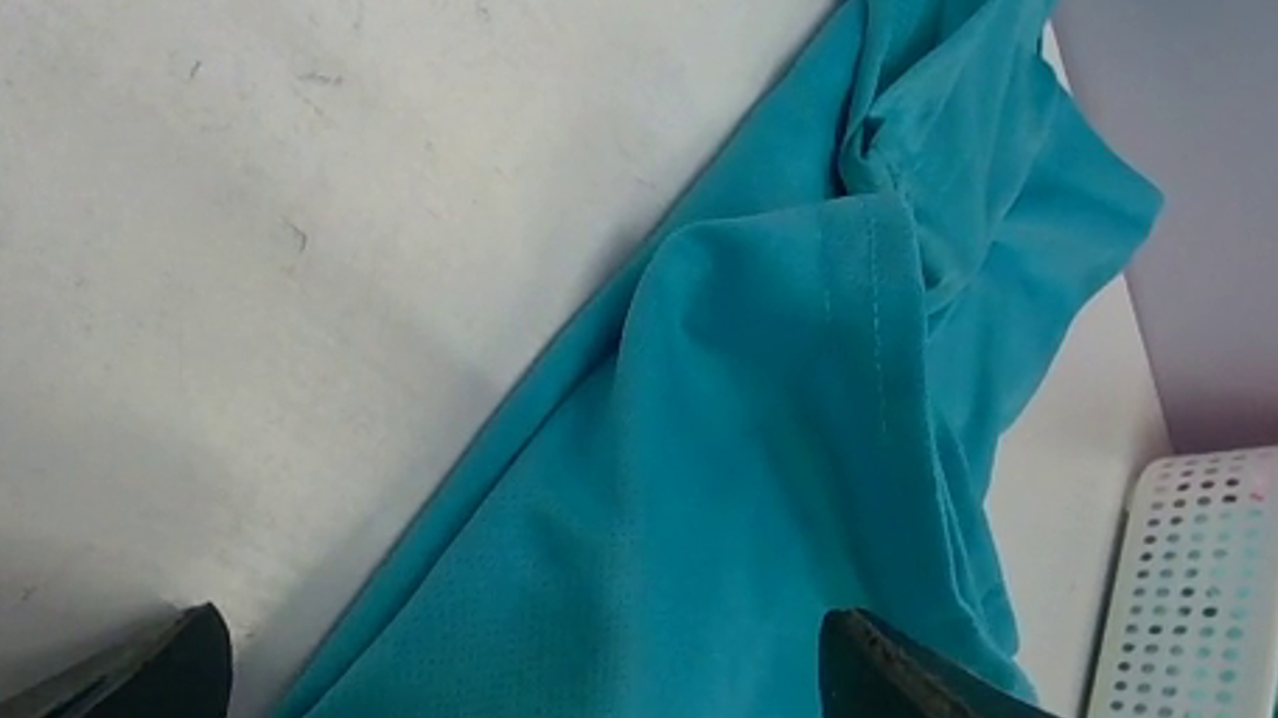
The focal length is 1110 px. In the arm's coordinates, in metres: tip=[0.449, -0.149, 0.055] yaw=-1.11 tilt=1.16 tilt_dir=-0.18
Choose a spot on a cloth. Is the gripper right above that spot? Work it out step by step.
Cloth: at (561, 710)
Where the gripper would land: (338, 600)
Error right in the picture: about 0.030 m
Error up in the picture: about -0.020 m
Picture right, in the arm's axes = (cos(yaw), sin(yaw)) = (cos(-1.11), sin(-1.11)) = (0.445, -0.896)
Picture up, in the arm's axes = (-sin(yaw), cos(yaw)) = (0.896, 0.445)
Move = error right * picture right + error up * picture up = 0.030 * (0.445, -0.896) + (-0.020) * (0.896, 0.445) = (-0.005, -0.036) m
Target = tip + move = (0.449, -0.149) + (-0.005, -0.036) = (0.444, -0.185) m
Length of the move = sqrt((-0.005)^2 + (-0.036)^2) = 0.036 m
Lined up (within 0.02 m)? 0.036 >= 0.02, so no
